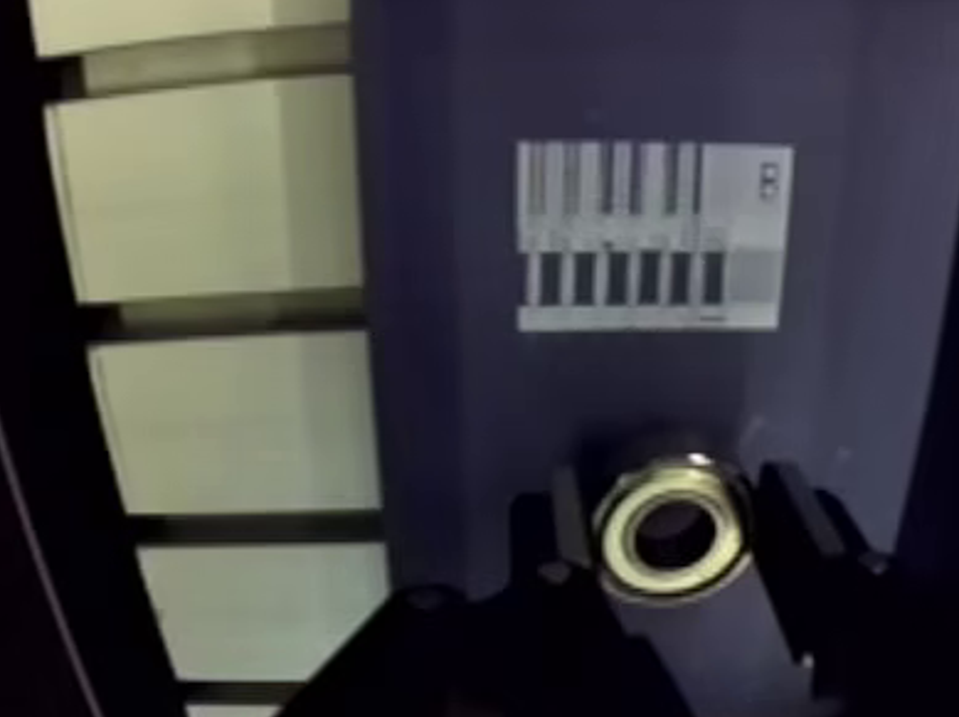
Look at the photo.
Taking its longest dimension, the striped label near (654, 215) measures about 5 cm.
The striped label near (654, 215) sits 17 cm from the camera.
